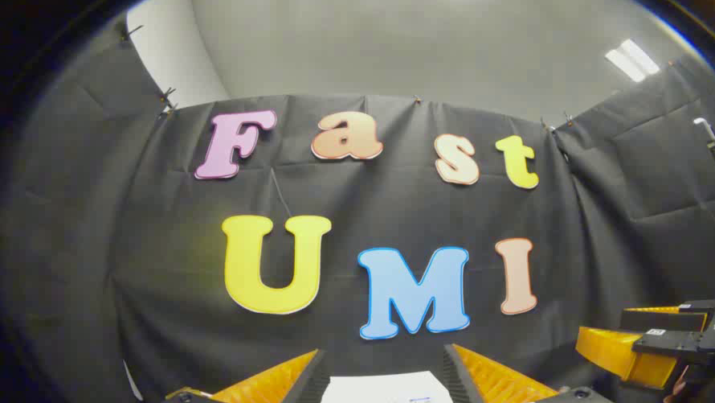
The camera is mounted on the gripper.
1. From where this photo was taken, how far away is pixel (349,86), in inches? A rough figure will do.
Somewhere near 85 inches.
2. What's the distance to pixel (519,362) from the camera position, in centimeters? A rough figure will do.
Somewhere near 59 centimeters.
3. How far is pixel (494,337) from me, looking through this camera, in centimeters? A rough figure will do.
Approximately 65 centimeters.
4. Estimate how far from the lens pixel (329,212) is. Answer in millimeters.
I'd say 812 millimeters.
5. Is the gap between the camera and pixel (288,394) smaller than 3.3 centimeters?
nope
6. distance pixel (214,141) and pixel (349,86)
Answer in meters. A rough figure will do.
The distance is about 1.64 meters.
